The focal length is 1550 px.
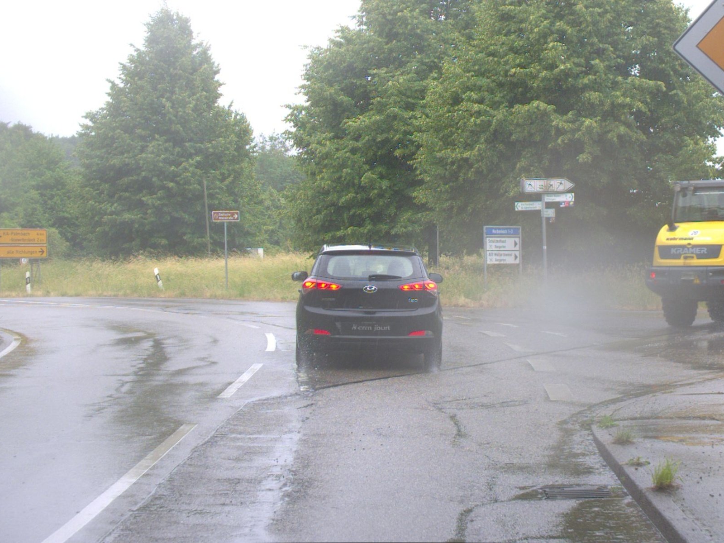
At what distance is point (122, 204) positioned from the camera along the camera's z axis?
216 feet

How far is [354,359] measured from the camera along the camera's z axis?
17.4 metres

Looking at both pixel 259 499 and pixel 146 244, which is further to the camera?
pixel 146 244

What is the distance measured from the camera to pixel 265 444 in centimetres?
1199

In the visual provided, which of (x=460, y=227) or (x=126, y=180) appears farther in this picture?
(x=126, y=180)

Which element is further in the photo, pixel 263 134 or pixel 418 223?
pixel 263 134

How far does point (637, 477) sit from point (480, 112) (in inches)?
1216

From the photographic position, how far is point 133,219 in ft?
215

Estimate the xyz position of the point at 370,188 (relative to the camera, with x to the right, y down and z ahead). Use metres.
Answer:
(0.26, -2.59, 48.67)

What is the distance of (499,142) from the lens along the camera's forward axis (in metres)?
39.9

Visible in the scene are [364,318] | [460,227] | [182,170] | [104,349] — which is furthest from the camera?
[182,170]

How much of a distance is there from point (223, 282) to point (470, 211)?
10146mm

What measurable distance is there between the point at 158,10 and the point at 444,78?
24291 mm

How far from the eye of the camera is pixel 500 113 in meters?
40.2

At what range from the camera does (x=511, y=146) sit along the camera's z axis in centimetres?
4007

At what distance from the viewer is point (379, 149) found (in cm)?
4905

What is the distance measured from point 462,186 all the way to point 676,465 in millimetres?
33091

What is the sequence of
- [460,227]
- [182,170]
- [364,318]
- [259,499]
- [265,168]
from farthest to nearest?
1. [265,168]
2. [182,170]
3. [460,227]
4. [364,318]
5. [259,499]

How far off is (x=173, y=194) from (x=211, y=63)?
6.68 metres

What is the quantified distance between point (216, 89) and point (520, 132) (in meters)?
29.9

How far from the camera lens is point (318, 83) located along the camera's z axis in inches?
1984

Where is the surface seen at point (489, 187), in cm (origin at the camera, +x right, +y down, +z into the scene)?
(349, -229, 4238)

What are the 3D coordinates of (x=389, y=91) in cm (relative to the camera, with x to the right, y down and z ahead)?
(90, -587, 5078)
